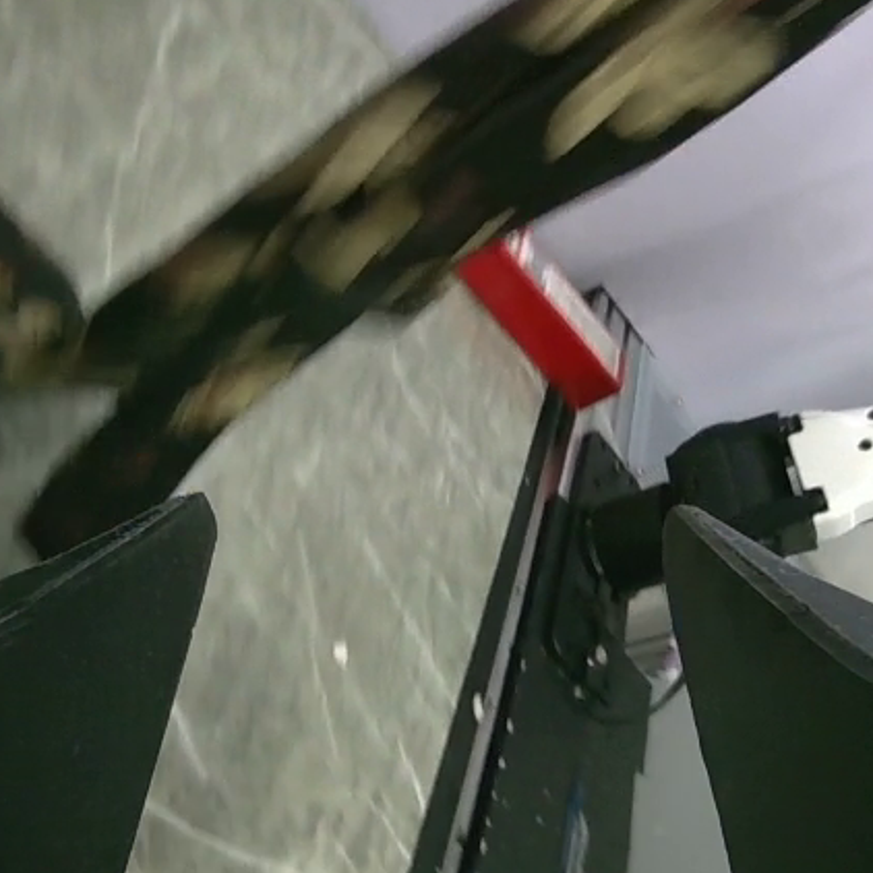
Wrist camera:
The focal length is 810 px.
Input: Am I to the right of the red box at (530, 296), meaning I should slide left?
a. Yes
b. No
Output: b
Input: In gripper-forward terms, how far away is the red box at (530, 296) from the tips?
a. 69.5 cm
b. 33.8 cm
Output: b
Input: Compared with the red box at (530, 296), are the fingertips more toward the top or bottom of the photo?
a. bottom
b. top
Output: a
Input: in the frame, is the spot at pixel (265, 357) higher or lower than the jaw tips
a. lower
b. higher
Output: b
